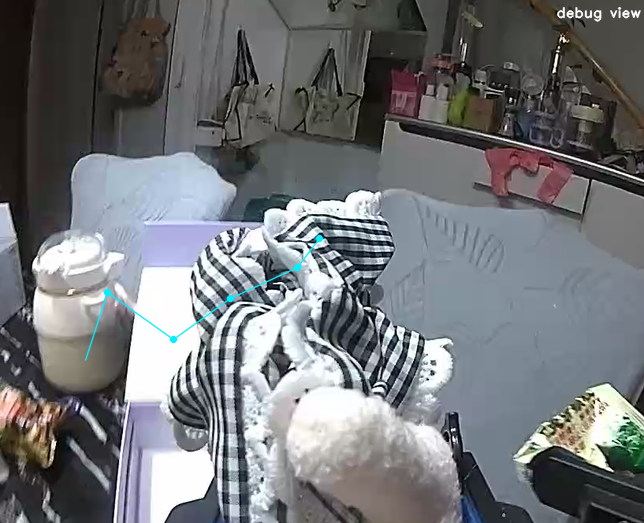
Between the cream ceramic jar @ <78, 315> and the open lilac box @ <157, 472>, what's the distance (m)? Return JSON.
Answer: {"value_m": 0.17}
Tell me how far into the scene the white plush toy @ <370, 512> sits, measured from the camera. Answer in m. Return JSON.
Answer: {"value_m": 0.07}
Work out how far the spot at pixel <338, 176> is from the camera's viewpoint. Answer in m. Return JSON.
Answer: {"value_m": 2.33}
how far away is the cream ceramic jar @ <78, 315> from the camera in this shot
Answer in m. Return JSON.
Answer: {"value_m": 0.43}
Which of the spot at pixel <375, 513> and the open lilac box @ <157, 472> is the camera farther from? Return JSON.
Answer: {"value": "open lilac box @ <157, 472>"}
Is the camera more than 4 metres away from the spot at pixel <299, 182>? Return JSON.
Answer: {"value": false}
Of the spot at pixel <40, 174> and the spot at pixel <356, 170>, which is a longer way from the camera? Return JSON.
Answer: {"value": "spot at pixel <40, 174>"}
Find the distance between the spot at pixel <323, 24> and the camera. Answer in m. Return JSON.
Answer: {"value_m": 2.36}
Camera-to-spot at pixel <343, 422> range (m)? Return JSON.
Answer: {"value_m": 0.07}
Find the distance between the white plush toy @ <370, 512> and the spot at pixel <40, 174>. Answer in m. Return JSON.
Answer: {"value_m": 3.91}
